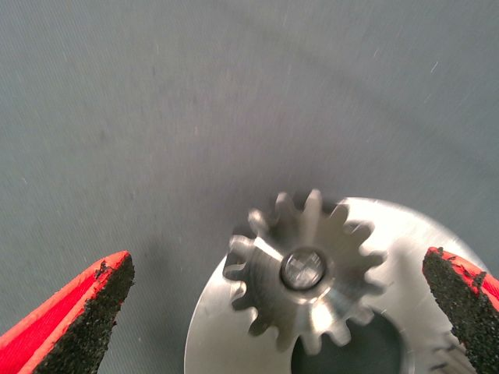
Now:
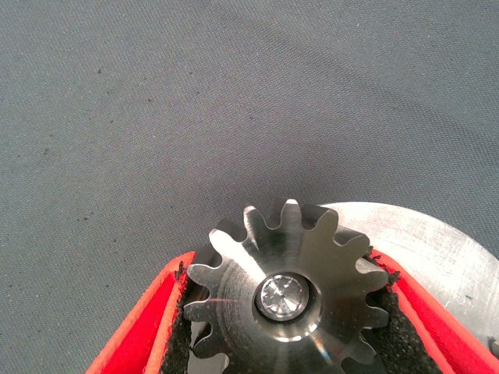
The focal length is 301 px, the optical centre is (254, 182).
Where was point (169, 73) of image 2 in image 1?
[214, 78]
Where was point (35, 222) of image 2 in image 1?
[88, 195]
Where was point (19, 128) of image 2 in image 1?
[81, 113]
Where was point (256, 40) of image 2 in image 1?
[289, 57]
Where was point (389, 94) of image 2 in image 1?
[397, 113]
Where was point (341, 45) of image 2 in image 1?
[360, 68]
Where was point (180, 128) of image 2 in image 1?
[219, 125]
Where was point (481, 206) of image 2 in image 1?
[466, 214]
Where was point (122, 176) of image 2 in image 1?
[166, 162]
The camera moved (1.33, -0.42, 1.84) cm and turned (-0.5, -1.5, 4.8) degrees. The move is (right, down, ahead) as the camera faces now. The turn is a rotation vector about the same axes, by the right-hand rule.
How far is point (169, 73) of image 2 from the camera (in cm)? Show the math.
Match in image 1: (214, 78)
Lens distortion: small
Without the rotation = (214, 78) rotated by (0.5, 1.5, -4.8) degrees = (213, 79)
Parallax in x = 213 - 169 = 44 px
Pixels from centre = 213 - 254 = -41 px
Depth = (focal length * move right - pixels from centre * move ahead) / parallax = (301 * 1.33 - (-41) * 1.84) / 44 = (400.33 - (-75.44)) / 44 = 475.77 / 44 = 10.8 cm
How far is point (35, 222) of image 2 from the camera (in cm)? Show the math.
Match in image 1: (88, 195)
Lens distortion: small
Without the rotation = (88, 195) rotated by (0.5, 1.5, -4.8) degrees = (100, 206)
Parallax in x = 100 - 35 = 65 px
Pixels from centre = 100 - 254 = -154 px
Depth = (focal length * move right - pixels from centre * move ahead) / parallax = (301 * 1.33 - (-154) * 1.84) / 65 = (400.33 - (-283.36)) / 65 = 683.69 / 65 = 10.5 cm
